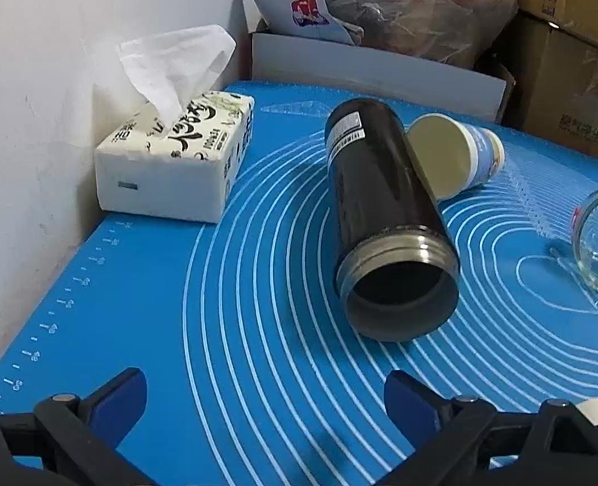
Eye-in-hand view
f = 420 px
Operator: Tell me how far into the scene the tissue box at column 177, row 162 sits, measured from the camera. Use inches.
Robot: Estimated at 10.0 inches.
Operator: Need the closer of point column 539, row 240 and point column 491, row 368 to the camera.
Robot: Closer: point column 491, row 368
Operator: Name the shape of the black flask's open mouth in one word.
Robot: Round
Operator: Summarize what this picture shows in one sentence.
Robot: A black open-mouthed flask lies on a blue mat with white curved lines, near a pack of tissues, a paper cup and part of a clear glass object, with dark gripper fingers at the bottom edge.
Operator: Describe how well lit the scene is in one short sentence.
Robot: The scene is lit well enough to see the objects on the table clearly.
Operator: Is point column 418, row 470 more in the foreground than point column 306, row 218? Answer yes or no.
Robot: yes
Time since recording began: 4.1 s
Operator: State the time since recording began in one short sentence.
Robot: The time since recording began is 4.1 s.
